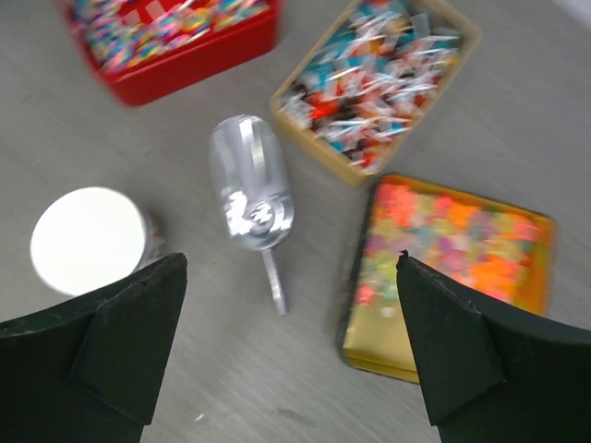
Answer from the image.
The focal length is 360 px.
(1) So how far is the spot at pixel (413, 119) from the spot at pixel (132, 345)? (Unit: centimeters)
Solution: 32.6 cm
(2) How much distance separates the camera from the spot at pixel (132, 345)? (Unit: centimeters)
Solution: 10.1 cm
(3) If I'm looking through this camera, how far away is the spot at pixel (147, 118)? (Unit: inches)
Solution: 14.0 in
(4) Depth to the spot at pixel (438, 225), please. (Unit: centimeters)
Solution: 34.1 cm
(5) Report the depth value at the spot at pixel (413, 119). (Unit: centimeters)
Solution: 35.2 cm
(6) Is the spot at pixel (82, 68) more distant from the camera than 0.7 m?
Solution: no
